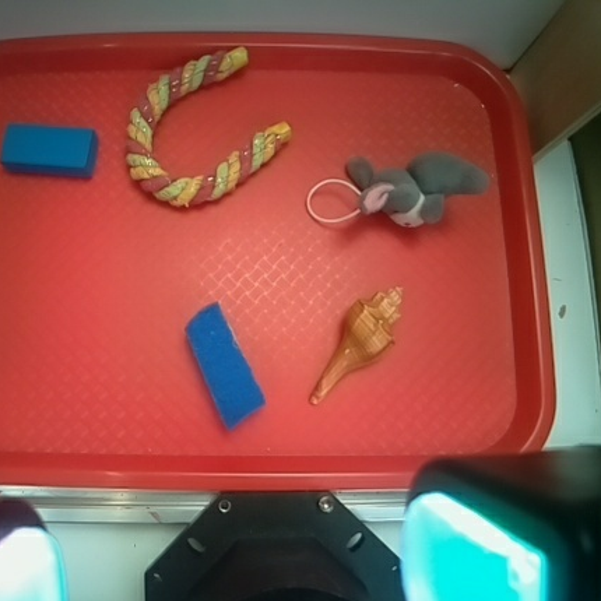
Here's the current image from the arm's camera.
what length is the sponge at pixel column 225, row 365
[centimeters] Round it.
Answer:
7
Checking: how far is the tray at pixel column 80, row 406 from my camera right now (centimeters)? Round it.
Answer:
28
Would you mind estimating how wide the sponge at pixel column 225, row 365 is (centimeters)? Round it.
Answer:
3
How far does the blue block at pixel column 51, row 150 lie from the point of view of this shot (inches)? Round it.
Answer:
12
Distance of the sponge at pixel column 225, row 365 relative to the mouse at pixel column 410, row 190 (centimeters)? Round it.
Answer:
15
